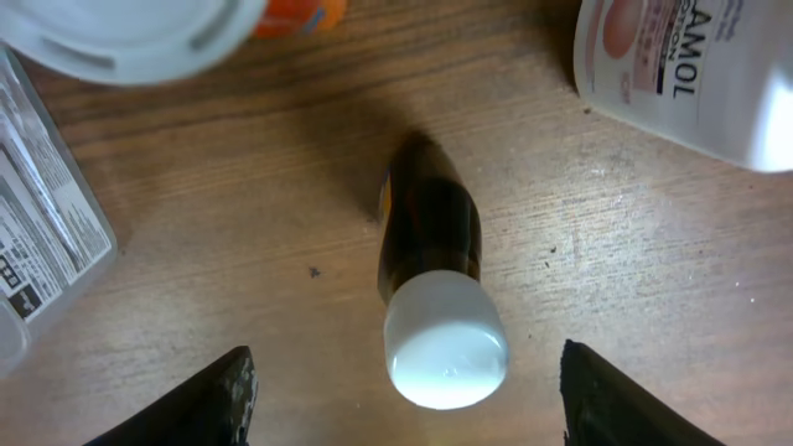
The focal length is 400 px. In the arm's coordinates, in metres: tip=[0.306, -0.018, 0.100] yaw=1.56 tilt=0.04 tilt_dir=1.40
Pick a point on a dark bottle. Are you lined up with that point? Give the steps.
Dark bottle: at (431, 236)
Where the gripper would land: (392, 369)
Offset right in the image ~ 0.013 m
Offset up in the image ~ 0.019 m
Image right, in the arm's axes = (cos(yaw), sin(yaw)) = (cos(1.56), sin(1.56)) = (0.011, 1.000)
Image up, in the arm's axes = (-sin(yaw), cos(yaw)) = (-1.000, 0.011)
Move = offset right * image right + offset up * image up = 0.013 * (0.011, 1.000) + 0.019 * (-1.000, 0.011) = (-0.019, 0.013) m
Goal = tip + move = (0.306, -0.018) + (-0.019, 0.013) = (0.287, -0.005) m
Distance to move = sqrt((-0.019)**2 + 0.013**2) = 0.023 m
Lined up (within 0.02 m)? 0.023 >= 0.02, so no
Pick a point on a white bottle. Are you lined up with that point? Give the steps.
White bottle: at (694, 74)
Where the gripper would land: (392, 369)
Offset right in the image ~ 0.077 m
Offset up in the image ~ 0.064 m
Image right, in the arm's axes = (cos(yaw), sin(yaw)) = (cos(1.56), sin(1.56)) = (0.011, 1.000)
Image up, in the arm's axes = (-sin(yaw), cos(yaw)) = (-1.000, 0.011)
Move = offset right * image right + offset up * image up = 0.077 * (0.011, 1.000) + 0.064 * (-1.000, 0.011) = (-0.063, 0.078) m
Goal = tip + move = (0.306, -0.018) + (-0.063, 0.078) = (0.243, 0.060) m
Distance to move = sqrt((-0.063)**2 + 0.078**2) = 0.100 m
Lined up (within 0.02 m)? 0.100 >= 0.02, so no
